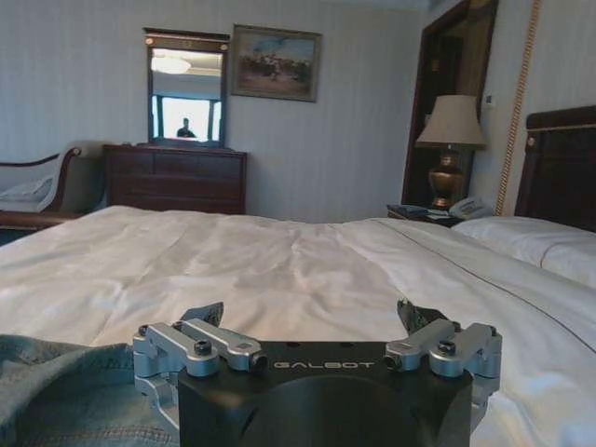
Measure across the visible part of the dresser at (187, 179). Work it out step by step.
Physical size ≈ 114.3 cm
Edge pixels: (107, 175), (245, 182)
Size in pixels = √((245 - 107)² + (182 - 175)²) = 138 px
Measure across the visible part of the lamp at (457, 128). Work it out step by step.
Physical size ≈ 58.6 cm
Edge pixels: (431, 184), (472, 97)
Size in pixels = √((472 - 431)² + (184 - 97)²) = 96 px
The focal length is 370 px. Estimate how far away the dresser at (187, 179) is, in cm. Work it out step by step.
Depth = focal length · physical size / size in pixels = 370 · 114.3 / 138 = 306.5 cm
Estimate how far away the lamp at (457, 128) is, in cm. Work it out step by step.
Depth = focal length · physical size / size in pixels = 370 · 58.6 / 96 = 225.9 cm
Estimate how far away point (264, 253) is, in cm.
113.1
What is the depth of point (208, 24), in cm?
326.2
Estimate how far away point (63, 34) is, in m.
3.178
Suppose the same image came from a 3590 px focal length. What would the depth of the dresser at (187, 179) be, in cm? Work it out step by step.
Depth = focal length · physical size / size in pixels = 3590 · 114.3 / 138 = 2973.5 cm
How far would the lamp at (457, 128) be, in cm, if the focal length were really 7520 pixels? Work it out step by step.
Depth = focal length · physical size / size in pixels = 7520 · 58.6 / 96 = 4590.3 cm
